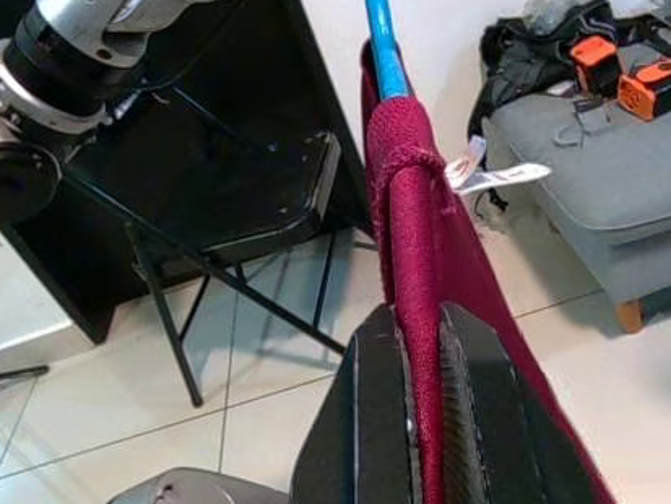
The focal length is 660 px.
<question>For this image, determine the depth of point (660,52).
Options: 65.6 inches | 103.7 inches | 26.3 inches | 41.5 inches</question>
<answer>41.5 inches</answer>
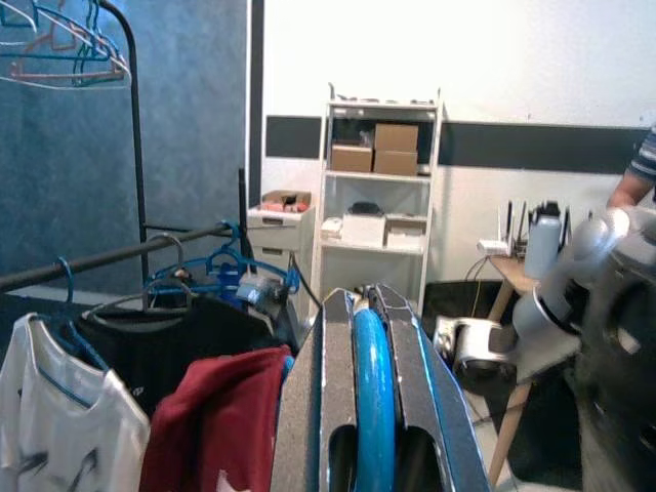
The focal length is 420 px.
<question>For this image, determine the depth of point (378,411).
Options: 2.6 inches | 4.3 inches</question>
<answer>2.6 inches</answer>
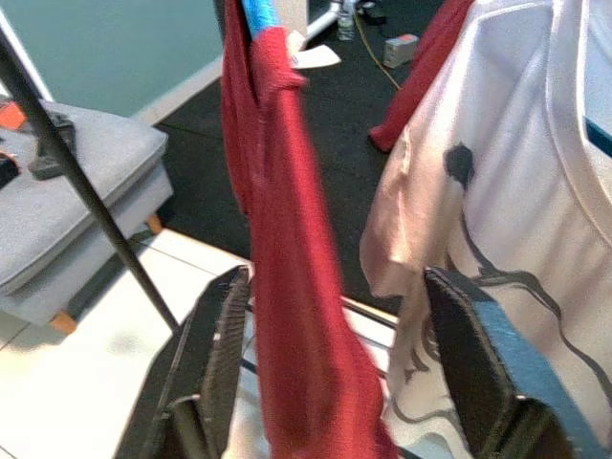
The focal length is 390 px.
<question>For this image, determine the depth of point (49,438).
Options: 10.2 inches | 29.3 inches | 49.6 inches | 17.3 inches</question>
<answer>29.3 inches</answer>
